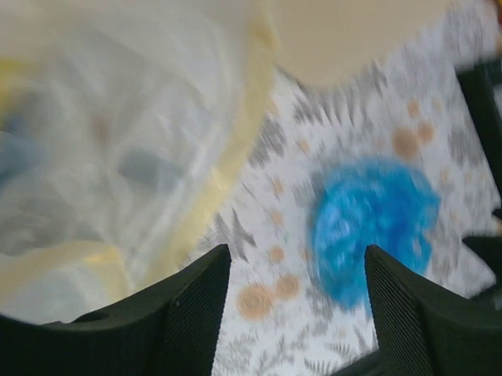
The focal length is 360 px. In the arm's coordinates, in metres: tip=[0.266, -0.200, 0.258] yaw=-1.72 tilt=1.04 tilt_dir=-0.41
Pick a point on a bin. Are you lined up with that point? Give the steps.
Bin: pixel (137, 133)
Where the gripper would land if lowered vertically: (208, 244)
Gap right in the picture ~ -0.074 m
Gap up in the picture ~ 0.104 m
Picture right, in the arm's axes = (cos(yaw), sin(yaw)) = (cos(-1.72), sin(-1.72)) = (-0.149, -0.989)
Picture up, in the arm's axes = (-sin(yaw), cos(yaw)) = (0.989, -0.149)
Move = gap right * picture right + gap up * picture up = -0.074 * (-0.149, -0.989) + 0.104 * (0.989, -0.149) = (0.114, 0.058) m
Goal = tip + move = (0.266, -0.200) + (0.114, 0.058) = (0.380, -0.142) m
Distance to move = sqrt(0.114**2 + 0.058**2) = 0.128 m
Lined up (within 0.02 m)? 0.128 >= 0.02, so no
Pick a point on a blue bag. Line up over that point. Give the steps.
Blue bag: pixel (373, 220)
Where the gripper would land if lowered vertically: (208, 244)
Gap right in the picture ~ 0.185 m
Gap up in the picture ~ 0.028 m
Picture right, in the arm's axes = (cos(yaw), sin(yaw)) = (cos(-1.72), sin(-1.72)) = (-0.149, -0.989)
Picture up, in the arm's axes = (-sin(yaw), cos(yaw)) = (0.989, -0.149)
Move = gap right * picture right + gap up * picture up = 0.185 * (-0.149, -0.989) + 0.028 * (0.989, -0.149) = (0.000, -0.187) m
Goal = tip + move = (0.266, -0.200) + (0.000, -0.187) = (0.266, -0.387) m
Distance to move = sqrt(0.000**2 + (-0.187)**2) = 0.187 m
Lined up to begin with (within 0.02 m)? 0.187 >= 0.02, so no
